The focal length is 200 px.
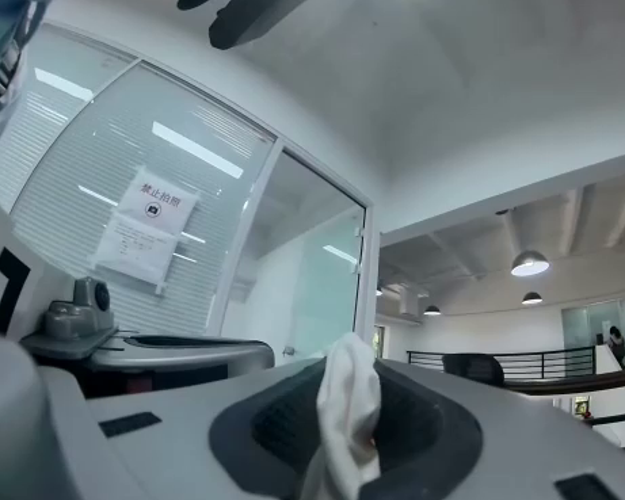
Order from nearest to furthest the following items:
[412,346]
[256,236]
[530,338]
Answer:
[256,236] < [530,338] < [412,346]

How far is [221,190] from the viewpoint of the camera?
1040 millimetres

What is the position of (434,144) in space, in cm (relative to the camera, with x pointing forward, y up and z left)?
(156.1, 100.9, -107.7)

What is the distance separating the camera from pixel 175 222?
877 millimetres

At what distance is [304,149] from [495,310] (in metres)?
6.148

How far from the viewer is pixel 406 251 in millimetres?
4411

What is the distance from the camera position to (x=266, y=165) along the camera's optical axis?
1.194 metres

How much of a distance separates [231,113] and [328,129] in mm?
804

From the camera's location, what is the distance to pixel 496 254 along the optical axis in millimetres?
3666

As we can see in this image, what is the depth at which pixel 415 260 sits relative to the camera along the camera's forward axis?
15.342ft

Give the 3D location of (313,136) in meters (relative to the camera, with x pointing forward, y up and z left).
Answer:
(1.489, 0.872, 0.016)

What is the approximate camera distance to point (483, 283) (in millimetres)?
4527

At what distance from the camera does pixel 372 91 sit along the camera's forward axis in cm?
185.5

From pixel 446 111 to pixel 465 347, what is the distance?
5912mm

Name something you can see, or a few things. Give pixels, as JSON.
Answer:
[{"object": "garment", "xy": [342, 443]}]

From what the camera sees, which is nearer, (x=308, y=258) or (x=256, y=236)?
(x=256, y=236)

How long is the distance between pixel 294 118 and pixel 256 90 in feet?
1.119
